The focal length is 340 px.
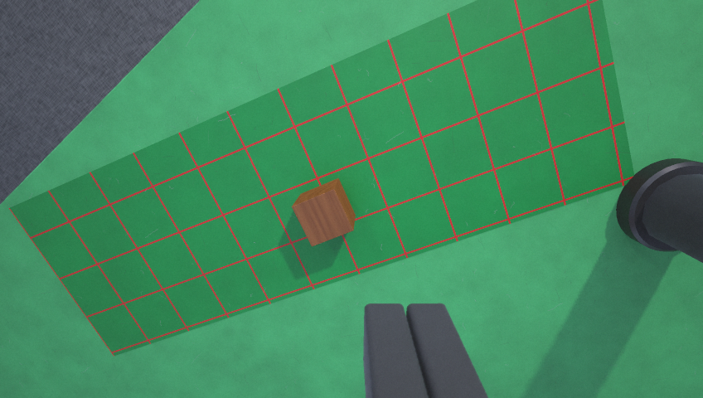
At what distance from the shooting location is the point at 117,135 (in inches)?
13.78

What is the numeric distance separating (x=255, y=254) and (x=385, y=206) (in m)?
0.15

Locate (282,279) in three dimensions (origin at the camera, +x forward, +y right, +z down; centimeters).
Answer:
(38.8, -7.9, 9.2)

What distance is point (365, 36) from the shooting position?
31.1 centimetres

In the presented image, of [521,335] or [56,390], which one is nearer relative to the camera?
[521,335]

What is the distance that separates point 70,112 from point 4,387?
977 millimetres

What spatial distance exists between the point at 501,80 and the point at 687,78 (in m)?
0.16

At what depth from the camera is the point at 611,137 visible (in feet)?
1.06

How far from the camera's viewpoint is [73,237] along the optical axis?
1.268 ft

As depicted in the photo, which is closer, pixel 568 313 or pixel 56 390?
pixel 568 313

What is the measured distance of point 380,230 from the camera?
14.34 inches

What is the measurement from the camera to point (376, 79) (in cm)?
32.0

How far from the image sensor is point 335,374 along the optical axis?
0.42 m

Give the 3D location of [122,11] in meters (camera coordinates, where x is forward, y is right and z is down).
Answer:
(1.030, -0.693, -0.567)

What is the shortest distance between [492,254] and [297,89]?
0.27m

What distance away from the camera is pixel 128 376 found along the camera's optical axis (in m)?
0.44

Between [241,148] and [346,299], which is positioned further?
[346,299]
